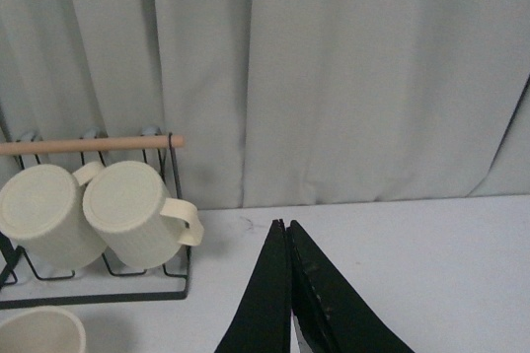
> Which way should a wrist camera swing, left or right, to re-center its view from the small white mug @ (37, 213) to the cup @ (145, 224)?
right
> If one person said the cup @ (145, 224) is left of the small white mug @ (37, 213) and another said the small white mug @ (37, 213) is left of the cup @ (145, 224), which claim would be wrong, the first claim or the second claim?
the first claim
